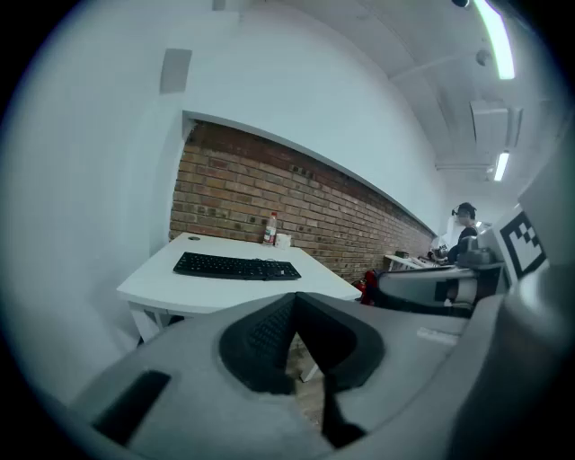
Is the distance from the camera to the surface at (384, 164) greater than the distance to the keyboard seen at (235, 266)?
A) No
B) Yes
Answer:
B
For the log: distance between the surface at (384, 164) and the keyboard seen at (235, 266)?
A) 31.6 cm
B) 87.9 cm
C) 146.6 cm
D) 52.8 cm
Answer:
C
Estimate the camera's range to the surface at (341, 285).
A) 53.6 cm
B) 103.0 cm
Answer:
A
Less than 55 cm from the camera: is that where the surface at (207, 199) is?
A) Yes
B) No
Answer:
B
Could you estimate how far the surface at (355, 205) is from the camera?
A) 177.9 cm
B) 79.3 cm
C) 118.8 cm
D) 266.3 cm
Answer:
C
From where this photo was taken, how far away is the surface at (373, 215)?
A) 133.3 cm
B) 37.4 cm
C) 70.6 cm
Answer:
A
